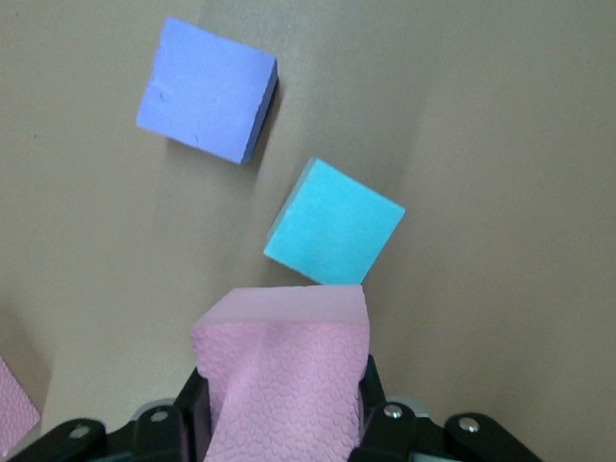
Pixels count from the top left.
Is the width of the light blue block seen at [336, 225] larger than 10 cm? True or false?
False.

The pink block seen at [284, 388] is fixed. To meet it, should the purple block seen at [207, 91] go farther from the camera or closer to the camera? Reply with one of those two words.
Closer.

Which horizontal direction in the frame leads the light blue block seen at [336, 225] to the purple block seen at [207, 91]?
Left.

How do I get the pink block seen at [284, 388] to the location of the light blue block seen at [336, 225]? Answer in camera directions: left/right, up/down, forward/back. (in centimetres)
2.2 cm to the right, then 5.3 cm up, then 9.7 cm forward.

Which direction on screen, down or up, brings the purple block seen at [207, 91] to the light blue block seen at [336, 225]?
Down.

